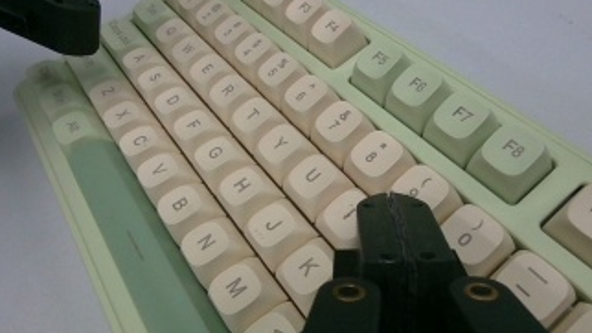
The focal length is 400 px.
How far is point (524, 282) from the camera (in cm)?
9.6
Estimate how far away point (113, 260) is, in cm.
12.8
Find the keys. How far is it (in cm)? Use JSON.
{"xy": [315, 183], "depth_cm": 12.5}
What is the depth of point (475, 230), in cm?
10.4
